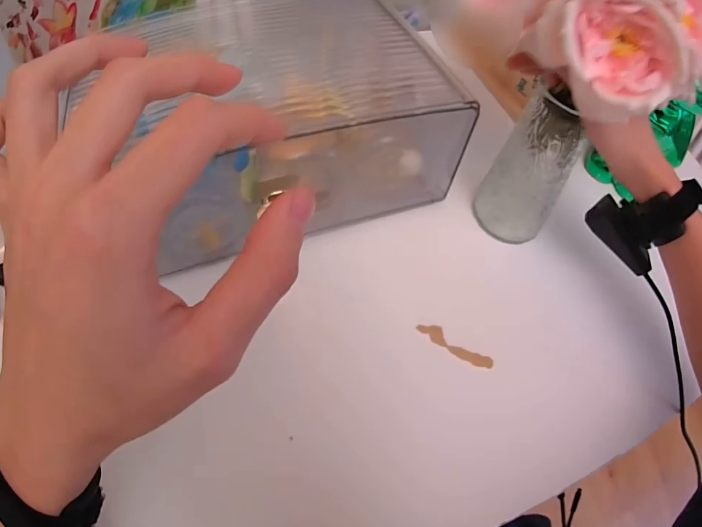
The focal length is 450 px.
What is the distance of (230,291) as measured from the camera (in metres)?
0.133

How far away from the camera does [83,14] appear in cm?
50.7

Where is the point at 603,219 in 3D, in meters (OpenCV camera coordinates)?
(0.201, -0.034, 0.315)

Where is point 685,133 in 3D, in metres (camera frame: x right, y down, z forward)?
(0.379, -0.146, 0.386)

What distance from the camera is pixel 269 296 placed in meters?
0.139

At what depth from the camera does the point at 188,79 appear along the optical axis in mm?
138

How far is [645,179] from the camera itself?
26.6 cm

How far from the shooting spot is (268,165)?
0.353m

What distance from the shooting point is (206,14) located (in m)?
0.596

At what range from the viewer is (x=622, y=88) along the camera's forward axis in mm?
191

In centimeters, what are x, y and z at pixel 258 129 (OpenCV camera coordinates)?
(-3.2, -4.5, 14.6)

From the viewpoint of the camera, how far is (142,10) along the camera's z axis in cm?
54.9
